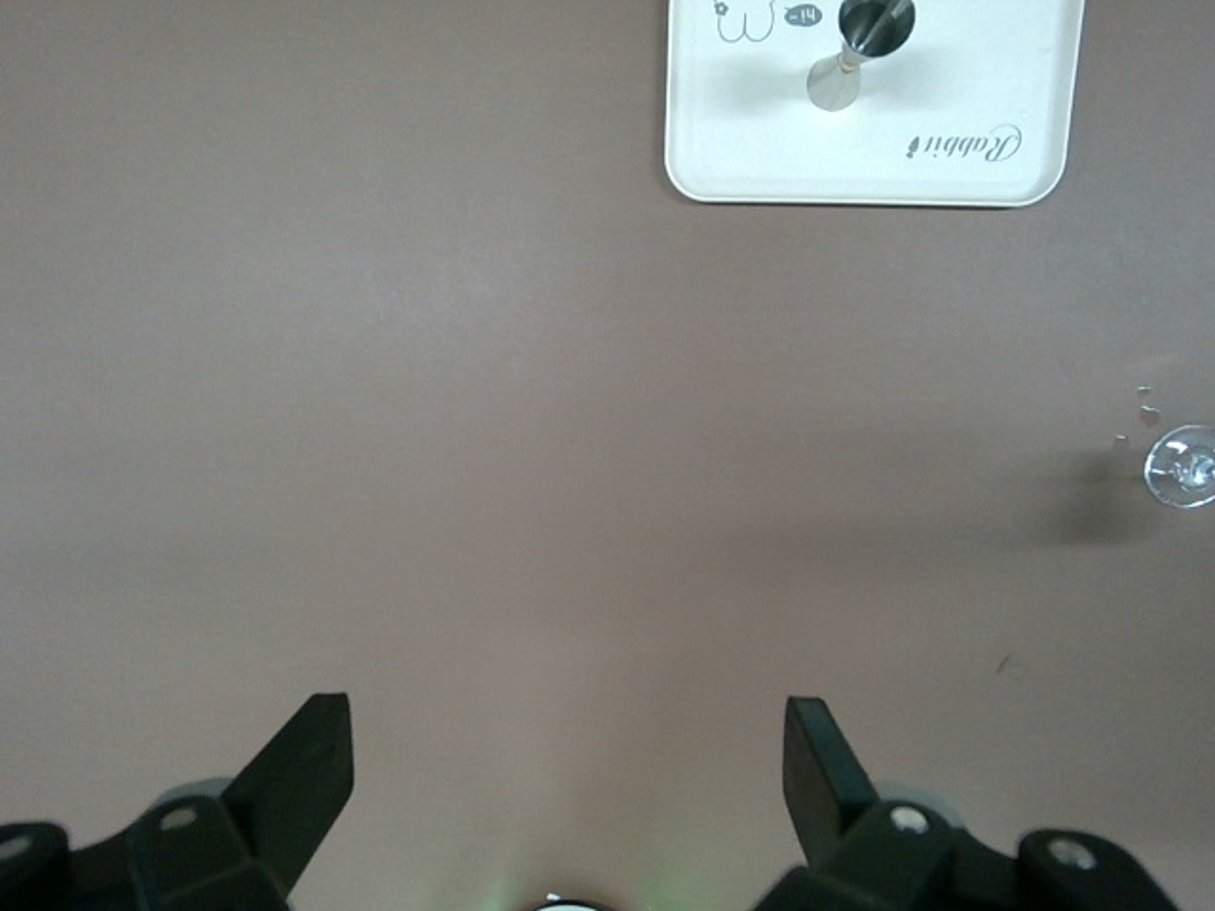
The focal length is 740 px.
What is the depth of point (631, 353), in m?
0.612
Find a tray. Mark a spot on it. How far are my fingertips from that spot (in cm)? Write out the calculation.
Where the fingertips would meet: pixel (567, 741), depth ≈ 16.4 cm
Tray: pixel (760, 131), depth ≈ 57.7 cm
Ahead = object depth - fingertip depth = 57.7 - 16.4 = 41.3 cm
Right of the fingertips ≈ 12.6 cm
Down from the fingertips ≈ -32.4 cm
Straight-line distance = sqrt(ahead^2 + right^2 + down^2) = sqrt(41.3^2 + 12.6^2 + (-32.4)^2) = 54.0 cm
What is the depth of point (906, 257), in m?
0.589
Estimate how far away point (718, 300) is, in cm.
60.2
